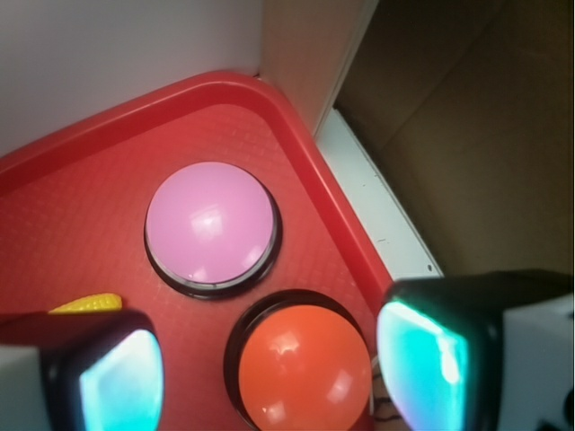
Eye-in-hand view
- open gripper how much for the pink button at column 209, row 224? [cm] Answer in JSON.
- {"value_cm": 7.0}
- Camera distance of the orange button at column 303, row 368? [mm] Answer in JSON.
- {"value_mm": 147}
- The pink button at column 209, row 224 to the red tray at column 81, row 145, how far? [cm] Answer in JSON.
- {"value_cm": 11.8}
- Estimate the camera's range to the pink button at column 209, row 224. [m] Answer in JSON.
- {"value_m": 0.161}
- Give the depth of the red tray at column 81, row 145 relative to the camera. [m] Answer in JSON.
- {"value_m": 0.197}
